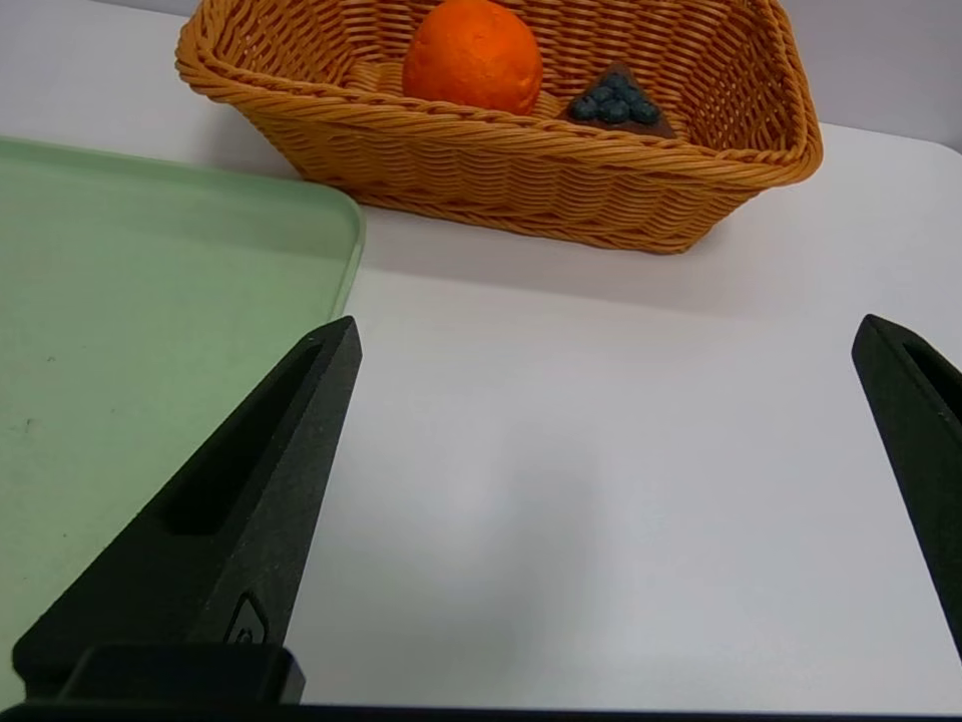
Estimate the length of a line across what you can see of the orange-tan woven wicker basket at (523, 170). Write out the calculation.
Actual size ≈ 26.8 cm
Edge pixels: (255, 127), (819, 127)
Apparent size = 819 - 255 = 564 px
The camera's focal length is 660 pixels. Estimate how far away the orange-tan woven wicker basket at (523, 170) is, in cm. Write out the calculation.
Distance = focal length * actual size / apparent size = 660 * 26.8 / 564 = 31.4 cm
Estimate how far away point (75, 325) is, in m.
0.291
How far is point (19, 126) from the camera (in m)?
0.367
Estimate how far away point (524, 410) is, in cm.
30.0
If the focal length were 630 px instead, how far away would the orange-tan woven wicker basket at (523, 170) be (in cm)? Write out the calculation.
Distance = focal length * actual size / apparent size = 630 * 26.8 / 564 = 29.9 cm
